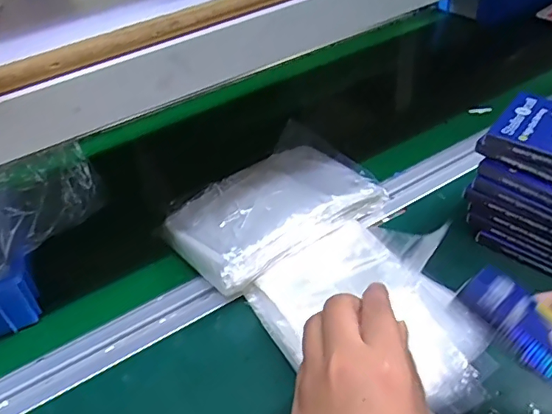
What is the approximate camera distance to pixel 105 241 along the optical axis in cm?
81.8

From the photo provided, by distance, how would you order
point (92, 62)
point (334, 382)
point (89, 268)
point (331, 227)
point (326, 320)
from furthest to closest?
point (89, 268) > point (331, 227) > point (92, 62) > point (326, 320) > point (334, 382)

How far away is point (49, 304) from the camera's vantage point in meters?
0.798

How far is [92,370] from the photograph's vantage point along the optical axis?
412 millimetres

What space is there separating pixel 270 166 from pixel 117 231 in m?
0.393

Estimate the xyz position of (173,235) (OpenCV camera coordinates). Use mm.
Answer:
(-95, 26, 474)

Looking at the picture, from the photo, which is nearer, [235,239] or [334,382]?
[334,382]

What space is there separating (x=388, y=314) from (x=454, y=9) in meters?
0.721

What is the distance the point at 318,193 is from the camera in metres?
0.477

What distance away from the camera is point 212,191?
48.8cm

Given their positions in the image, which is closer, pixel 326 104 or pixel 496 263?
pixel 496 263

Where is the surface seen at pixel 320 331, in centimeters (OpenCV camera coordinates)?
(2.4, 6.7, 27.6)

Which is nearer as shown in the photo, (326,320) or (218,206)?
(326,320)

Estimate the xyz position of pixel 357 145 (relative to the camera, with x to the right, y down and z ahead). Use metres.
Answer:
(0.201, -0.151, 1.257)

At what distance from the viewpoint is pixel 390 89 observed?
1.059 m

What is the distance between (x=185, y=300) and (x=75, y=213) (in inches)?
4.68

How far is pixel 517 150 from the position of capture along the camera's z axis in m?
0.405

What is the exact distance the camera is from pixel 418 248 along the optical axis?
389 mm

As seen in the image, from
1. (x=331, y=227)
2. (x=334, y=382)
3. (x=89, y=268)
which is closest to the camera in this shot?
(x=334, y=382)

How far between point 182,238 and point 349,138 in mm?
822

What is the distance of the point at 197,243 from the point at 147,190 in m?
0.446

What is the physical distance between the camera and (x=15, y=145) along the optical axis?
31.1cm

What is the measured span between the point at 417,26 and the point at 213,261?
2.203 feet
